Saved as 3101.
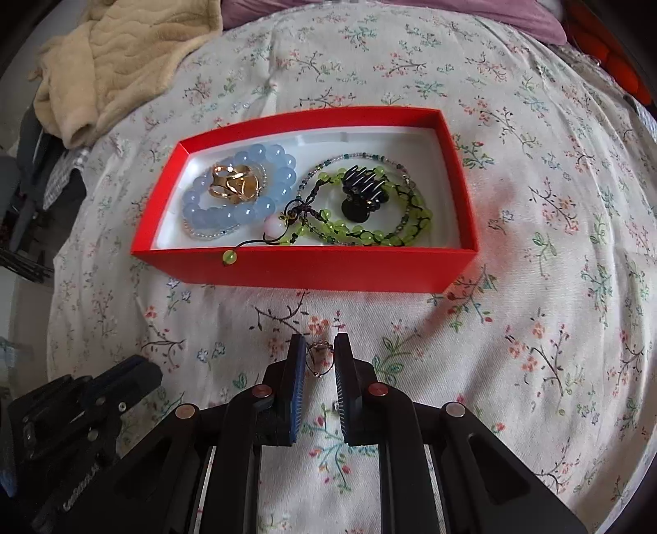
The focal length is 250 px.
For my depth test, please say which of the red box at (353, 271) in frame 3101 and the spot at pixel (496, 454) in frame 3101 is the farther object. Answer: red box at (353, 271) in frame 3101
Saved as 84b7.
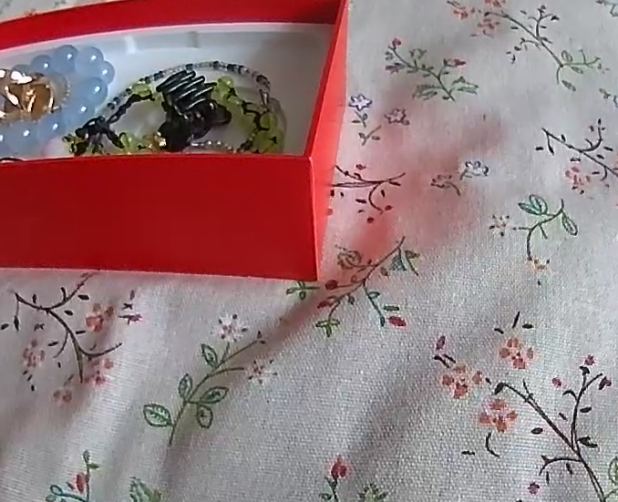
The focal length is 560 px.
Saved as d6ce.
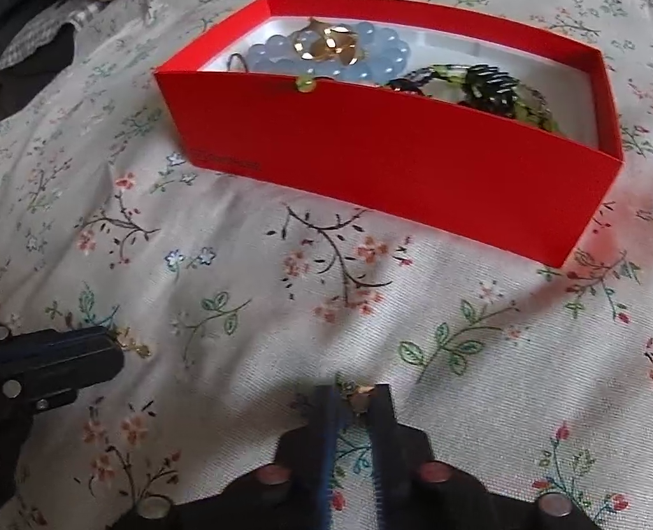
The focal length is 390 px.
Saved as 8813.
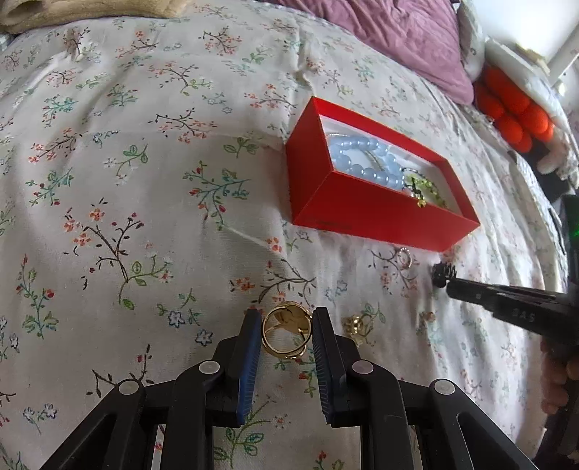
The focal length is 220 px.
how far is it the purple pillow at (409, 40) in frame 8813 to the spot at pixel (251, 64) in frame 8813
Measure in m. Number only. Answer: 0.547
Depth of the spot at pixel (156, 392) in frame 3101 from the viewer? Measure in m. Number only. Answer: 0.154
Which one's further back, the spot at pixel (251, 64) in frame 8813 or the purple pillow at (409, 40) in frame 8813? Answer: purple pillow at (409, 40) in frame 8813
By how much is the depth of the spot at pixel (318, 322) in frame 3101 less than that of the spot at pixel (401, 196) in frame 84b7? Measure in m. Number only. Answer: 0.063
